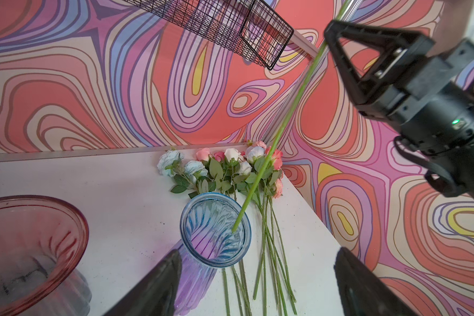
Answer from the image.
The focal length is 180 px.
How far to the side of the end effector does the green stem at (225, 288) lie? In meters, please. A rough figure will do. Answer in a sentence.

It comes to 0.07 metres to the left.

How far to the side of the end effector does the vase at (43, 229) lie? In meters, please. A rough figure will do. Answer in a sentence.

It comes to 0.21 metres to the left.

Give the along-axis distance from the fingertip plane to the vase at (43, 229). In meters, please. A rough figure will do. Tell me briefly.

Estimated 0.07 metres.

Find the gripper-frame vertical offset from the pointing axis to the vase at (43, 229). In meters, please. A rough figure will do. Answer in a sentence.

Shift 0.05 metres down.

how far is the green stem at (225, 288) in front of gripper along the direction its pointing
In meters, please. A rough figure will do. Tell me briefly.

Roughly 0.17 metres ahead of the tips.

